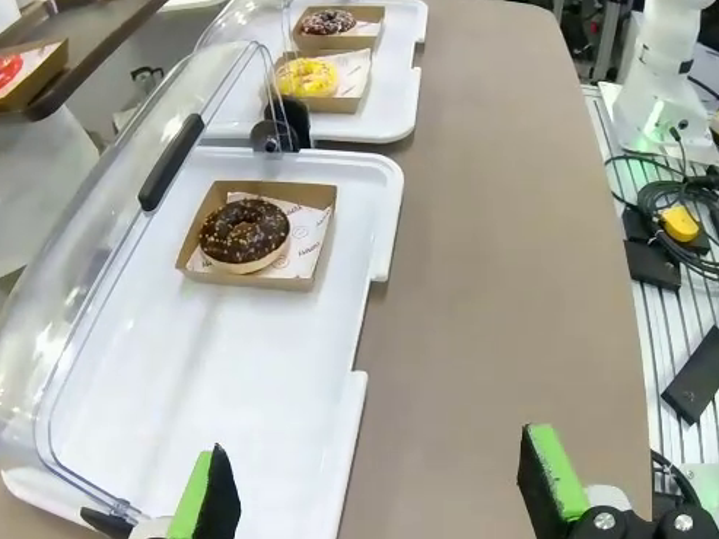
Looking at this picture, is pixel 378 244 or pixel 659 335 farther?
pixel 659 335

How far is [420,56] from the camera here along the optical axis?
880 millimetres

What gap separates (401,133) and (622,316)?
0.36 meters

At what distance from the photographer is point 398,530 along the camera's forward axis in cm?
36.7

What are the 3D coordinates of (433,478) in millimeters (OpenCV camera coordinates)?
(61, 166, 398)

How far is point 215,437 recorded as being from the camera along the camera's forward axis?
40.1 cm

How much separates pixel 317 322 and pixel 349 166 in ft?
0.75

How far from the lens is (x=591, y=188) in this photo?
2.107 feet

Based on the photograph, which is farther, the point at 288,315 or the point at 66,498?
the point at 288,315

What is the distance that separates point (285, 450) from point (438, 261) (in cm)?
26.1

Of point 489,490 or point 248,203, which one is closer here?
point 489,490

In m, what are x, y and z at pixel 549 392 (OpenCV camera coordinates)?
(0.174, 0.110, 0.454)

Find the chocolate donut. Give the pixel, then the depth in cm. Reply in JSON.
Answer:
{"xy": [245, 229], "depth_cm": 54.8}

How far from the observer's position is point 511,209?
2.038 feet

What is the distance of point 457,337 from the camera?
49.1 cm

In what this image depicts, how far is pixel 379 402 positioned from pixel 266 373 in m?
0.10

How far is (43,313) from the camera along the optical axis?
314mm

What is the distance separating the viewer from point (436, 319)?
19.84 inches
